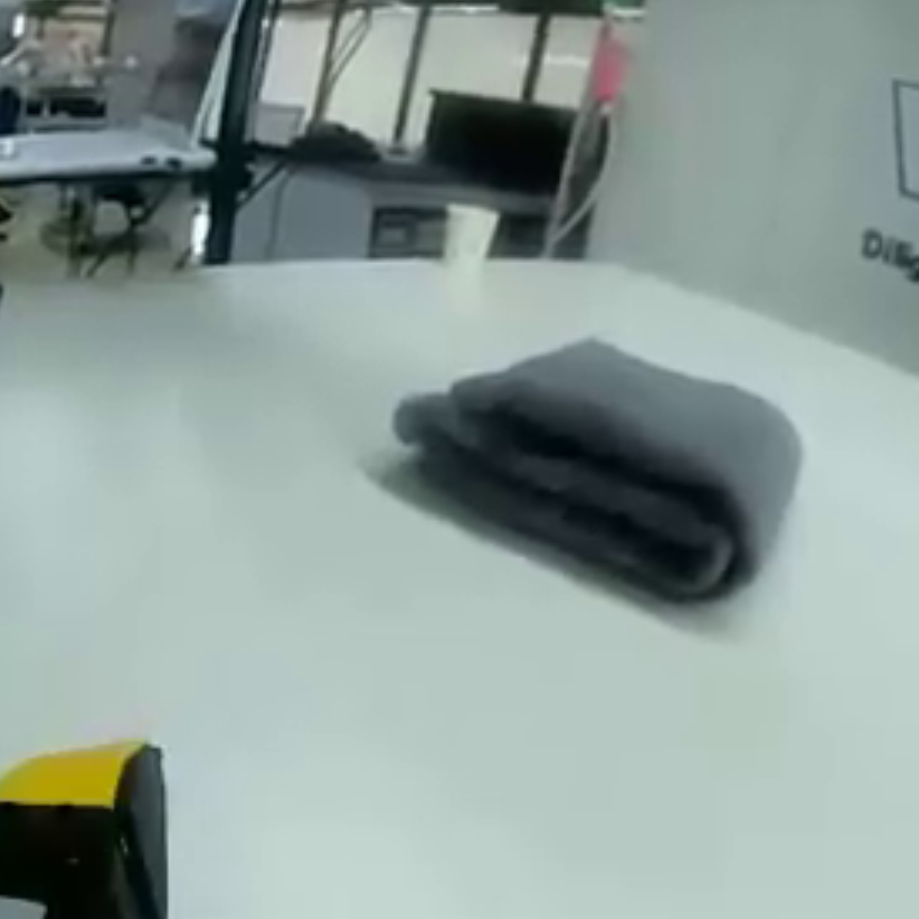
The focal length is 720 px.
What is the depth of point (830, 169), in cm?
246.1
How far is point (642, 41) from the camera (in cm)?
268.3
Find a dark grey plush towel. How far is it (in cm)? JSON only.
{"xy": [652, 474], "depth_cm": 31.0}
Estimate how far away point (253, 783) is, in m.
0.182
